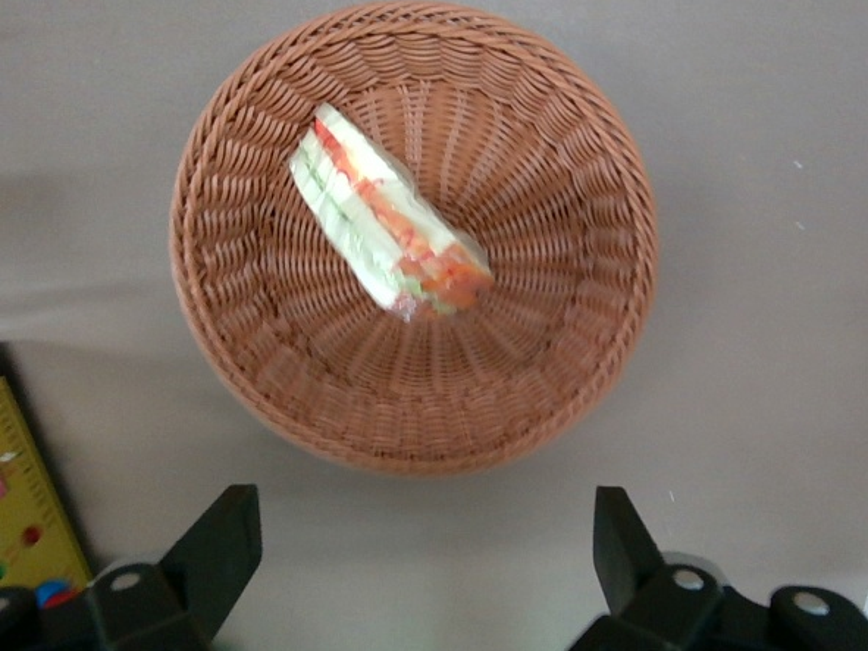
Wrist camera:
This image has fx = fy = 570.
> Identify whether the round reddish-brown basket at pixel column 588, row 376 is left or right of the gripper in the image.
right
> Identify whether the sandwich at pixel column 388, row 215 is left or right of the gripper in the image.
left
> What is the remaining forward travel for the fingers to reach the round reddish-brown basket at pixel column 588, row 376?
20.5 centimetres
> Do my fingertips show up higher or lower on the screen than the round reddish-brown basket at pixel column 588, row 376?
lower
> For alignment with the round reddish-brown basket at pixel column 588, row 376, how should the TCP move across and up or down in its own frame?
8.8 centimetres right, 2.4 centimetres down
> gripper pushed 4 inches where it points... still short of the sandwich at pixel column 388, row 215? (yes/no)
yes
